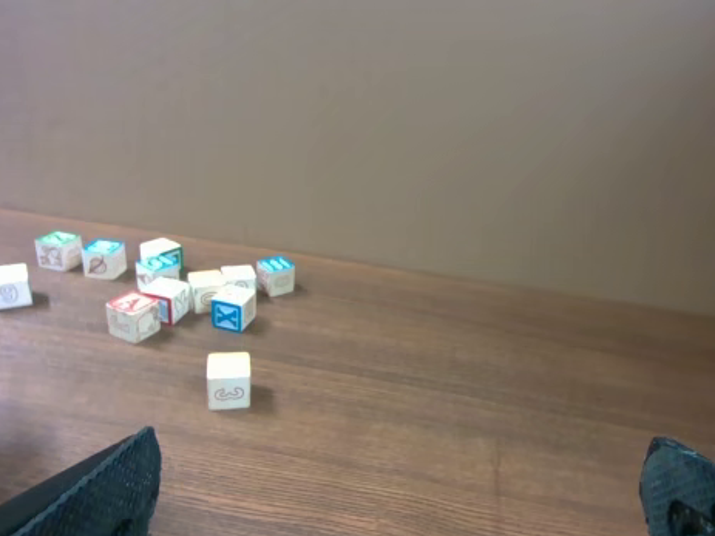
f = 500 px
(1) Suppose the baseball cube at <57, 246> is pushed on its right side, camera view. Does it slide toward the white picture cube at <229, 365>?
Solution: No.
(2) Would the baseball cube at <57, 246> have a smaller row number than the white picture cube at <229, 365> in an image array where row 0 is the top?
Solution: Yes.
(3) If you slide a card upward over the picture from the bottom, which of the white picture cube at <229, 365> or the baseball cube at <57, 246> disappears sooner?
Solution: The white picture cube.
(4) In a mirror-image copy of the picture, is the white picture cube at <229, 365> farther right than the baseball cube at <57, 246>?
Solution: No.
